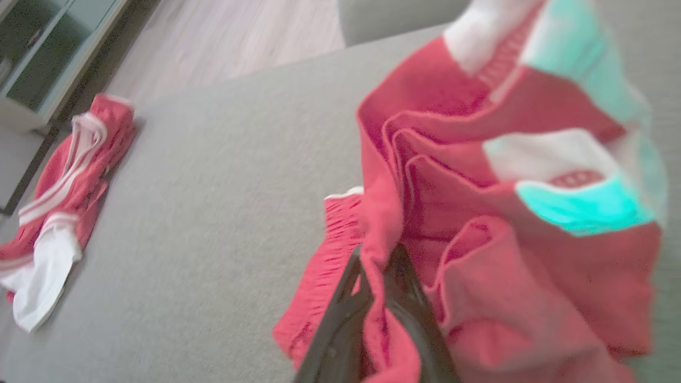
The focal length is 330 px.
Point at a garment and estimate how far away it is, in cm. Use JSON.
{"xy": [34, 260], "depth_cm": 40.3}
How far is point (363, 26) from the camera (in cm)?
47.6
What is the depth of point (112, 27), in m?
1.740
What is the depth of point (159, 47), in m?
1.646
